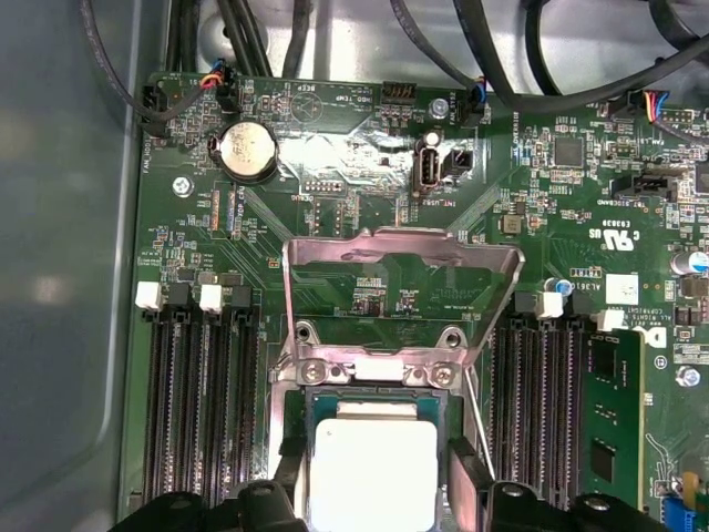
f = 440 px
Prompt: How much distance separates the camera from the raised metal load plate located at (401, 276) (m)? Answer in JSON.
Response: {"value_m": 0.165}

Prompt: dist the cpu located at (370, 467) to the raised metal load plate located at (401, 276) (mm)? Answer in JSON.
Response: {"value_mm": 68}

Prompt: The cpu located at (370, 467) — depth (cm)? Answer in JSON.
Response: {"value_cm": 14.9}

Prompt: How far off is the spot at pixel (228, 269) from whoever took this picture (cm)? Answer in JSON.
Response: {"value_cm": 16.1}

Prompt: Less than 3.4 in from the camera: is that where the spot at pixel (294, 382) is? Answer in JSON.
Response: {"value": false}

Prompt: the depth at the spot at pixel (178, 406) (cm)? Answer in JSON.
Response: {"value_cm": 15.6}

